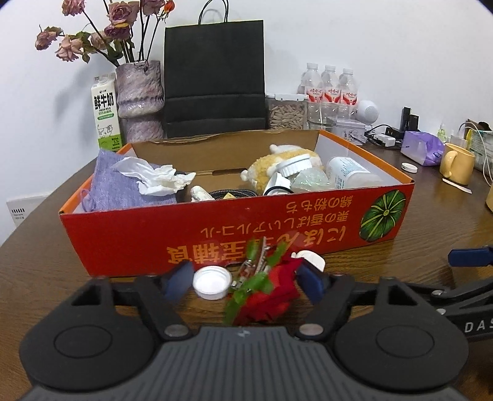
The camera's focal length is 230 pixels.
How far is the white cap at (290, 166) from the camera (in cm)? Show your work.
Real size ~ 4.0 cm
Opposite edges: (277, 172), (310, 159)
Size in pixels = sqrt((310 - 277)**2 + (172 - 159)**2) = 35 px
Distance = focal length * real size / size in pixels = 230 * 4.0 / 35 = 26.3 cm
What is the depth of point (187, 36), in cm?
45.0
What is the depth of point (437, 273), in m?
0.169
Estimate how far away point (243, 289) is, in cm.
12.9
